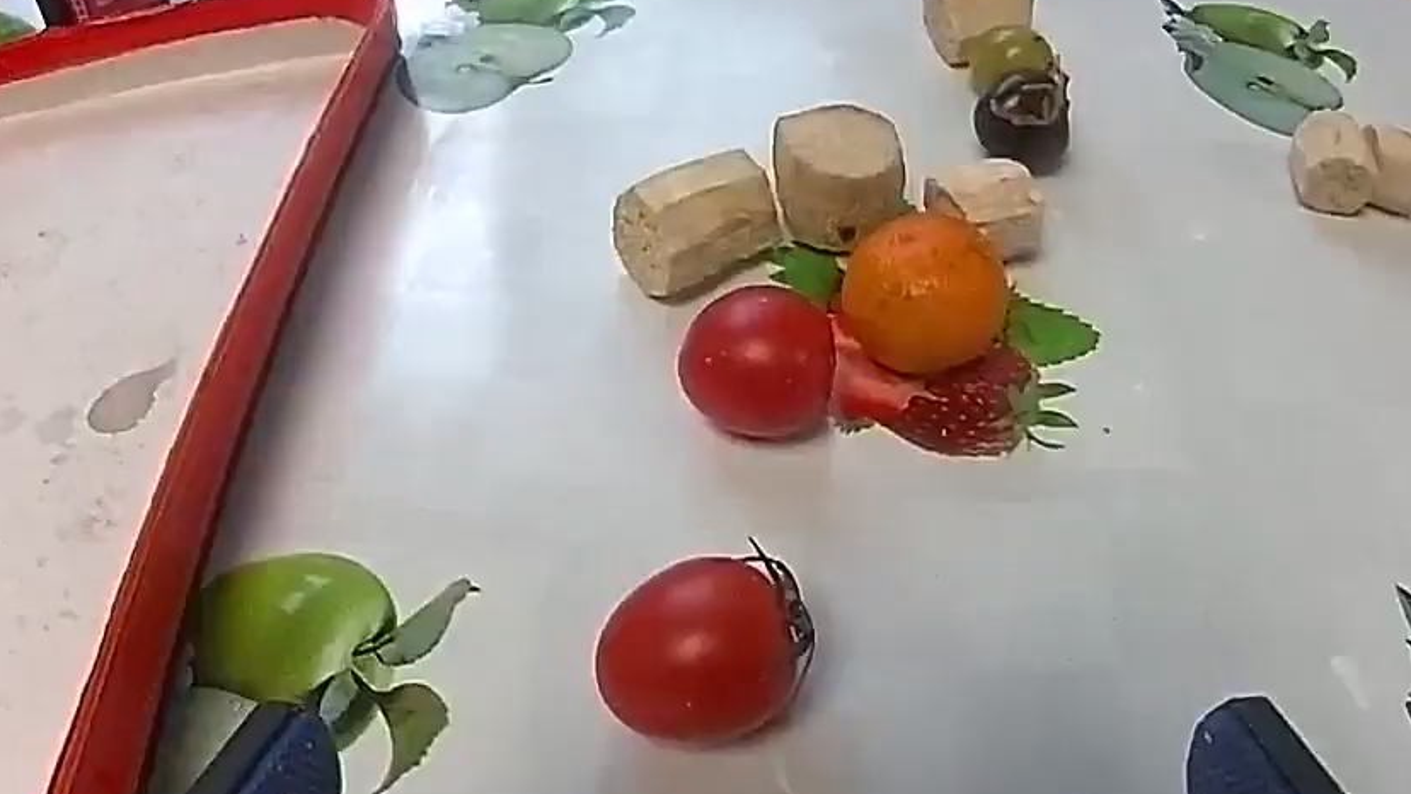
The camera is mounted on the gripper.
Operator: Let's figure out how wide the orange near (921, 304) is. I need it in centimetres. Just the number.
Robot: 3.6
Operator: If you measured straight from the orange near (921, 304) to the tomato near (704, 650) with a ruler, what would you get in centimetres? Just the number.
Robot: 9.2
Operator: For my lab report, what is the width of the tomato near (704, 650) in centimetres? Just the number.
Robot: 3.7
